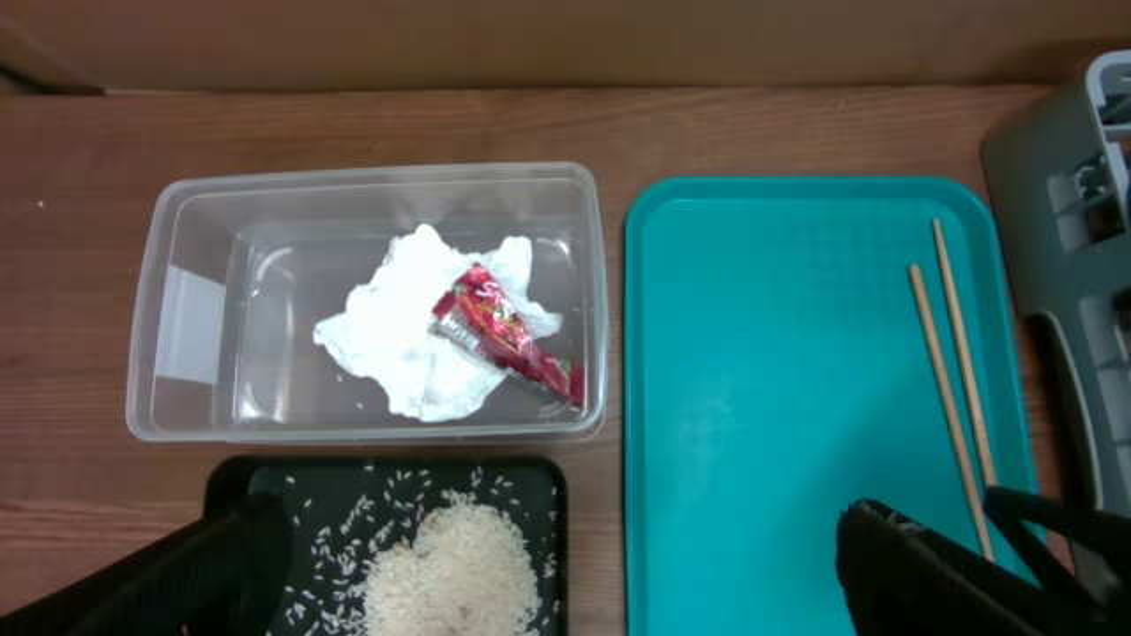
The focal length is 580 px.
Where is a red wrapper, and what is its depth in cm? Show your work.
Position in the image: (481, 324)
Opposite edges: (451, 291), (555, 395)
Span in pixels = √((555 − 451)² + (395 − 291)²) = 147 px
Actual span ≈ 11.3 cm
Distance = focal length × actual span ÷ span in pixels = 580 × 11.3 ÷ 147 = 44.6 cm
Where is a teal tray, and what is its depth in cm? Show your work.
Position in the image: (787, 423)
Opposite edges: (626, 408), (1021, 404)
Span in pixels = √((1021 − 626)² + (408 − 404)²) = 395 px
Actual span ≈ 30.4 cm
Distance = focal length × actual span ÷ span in pixels = 580 × 30.4 ÷ 395 = 44.6 cm
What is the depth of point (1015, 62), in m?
0.490
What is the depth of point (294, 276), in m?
0.496
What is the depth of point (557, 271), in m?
0.486
